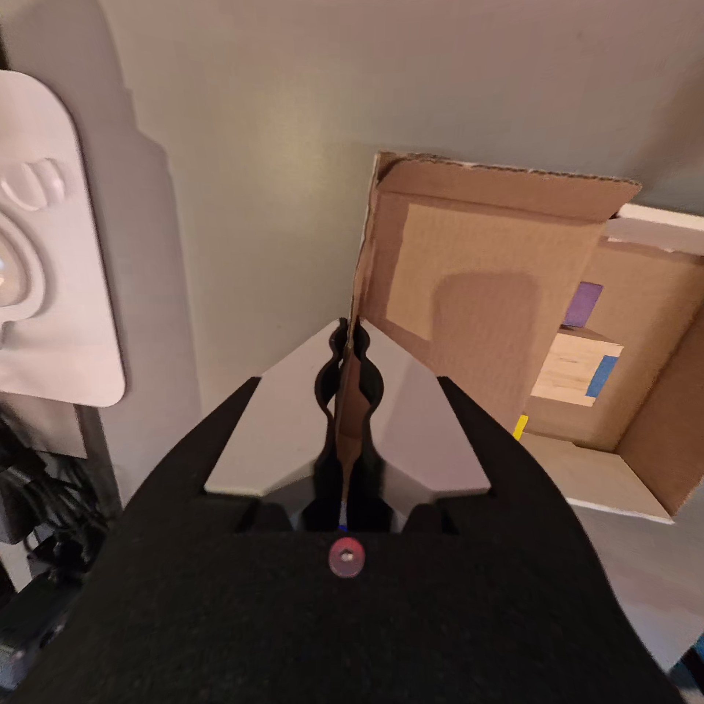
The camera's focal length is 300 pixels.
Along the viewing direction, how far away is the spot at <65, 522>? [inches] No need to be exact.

approx. 12 in

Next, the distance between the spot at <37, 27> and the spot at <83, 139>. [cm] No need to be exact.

approx. 5 cm

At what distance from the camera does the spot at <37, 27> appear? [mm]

approx. 166 mm

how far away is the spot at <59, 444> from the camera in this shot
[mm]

approx. 282 mm

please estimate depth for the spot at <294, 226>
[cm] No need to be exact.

approx. 19 cm

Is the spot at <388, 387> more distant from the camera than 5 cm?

yes

